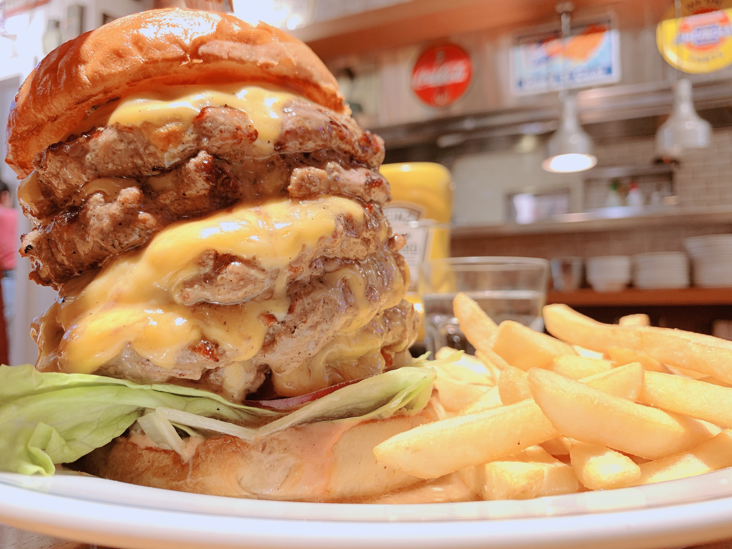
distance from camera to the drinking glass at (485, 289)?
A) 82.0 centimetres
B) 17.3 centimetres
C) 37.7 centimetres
C)
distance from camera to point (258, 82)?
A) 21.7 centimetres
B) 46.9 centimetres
A)
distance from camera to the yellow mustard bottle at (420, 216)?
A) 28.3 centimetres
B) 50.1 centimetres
B)
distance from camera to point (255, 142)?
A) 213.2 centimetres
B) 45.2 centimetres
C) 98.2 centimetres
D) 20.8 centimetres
D)
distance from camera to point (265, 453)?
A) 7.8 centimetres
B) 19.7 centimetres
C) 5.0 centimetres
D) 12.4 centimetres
B)
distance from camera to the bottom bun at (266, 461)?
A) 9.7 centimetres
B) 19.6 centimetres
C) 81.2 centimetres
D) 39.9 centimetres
B)
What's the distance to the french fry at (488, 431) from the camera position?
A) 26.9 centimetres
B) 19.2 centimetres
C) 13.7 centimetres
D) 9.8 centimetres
B)
